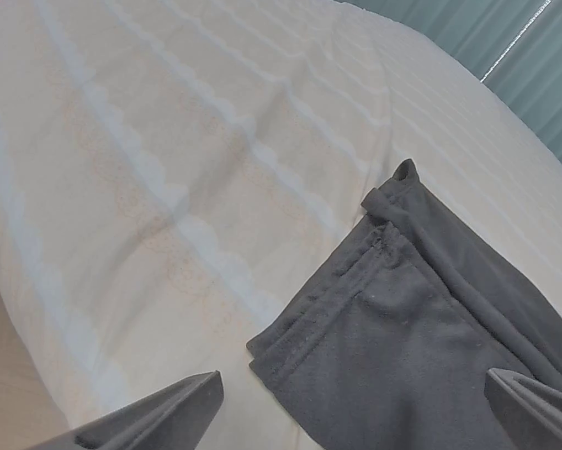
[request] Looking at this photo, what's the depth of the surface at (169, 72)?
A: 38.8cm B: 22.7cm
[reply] B
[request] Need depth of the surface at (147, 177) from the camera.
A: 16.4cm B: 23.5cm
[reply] A
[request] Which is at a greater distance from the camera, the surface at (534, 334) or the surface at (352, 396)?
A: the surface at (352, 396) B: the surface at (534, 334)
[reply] B
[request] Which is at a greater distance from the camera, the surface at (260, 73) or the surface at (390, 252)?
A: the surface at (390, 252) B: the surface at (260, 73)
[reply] B
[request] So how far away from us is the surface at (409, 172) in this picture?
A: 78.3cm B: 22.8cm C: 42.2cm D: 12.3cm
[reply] B
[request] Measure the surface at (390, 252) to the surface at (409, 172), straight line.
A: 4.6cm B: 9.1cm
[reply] B
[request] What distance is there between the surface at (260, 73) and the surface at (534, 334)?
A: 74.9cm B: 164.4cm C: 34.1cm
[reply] C
